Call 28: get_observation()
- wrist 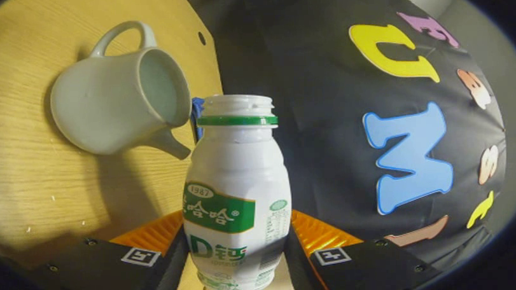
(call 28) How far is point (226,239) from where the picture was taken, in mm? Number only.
85
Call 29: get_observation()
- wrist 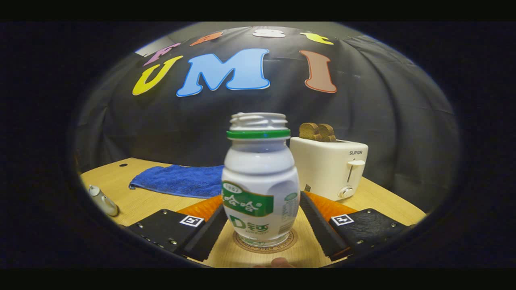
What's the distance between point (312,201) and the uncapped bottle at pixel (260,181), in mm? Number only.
72
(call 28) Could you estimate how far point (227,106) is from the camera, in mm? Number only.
88
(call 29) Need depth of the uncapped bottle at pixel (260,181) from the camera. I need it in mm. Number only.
77
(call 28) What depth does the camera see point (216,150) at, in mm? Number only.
88
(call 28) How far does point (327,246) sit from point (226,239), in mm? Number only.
56
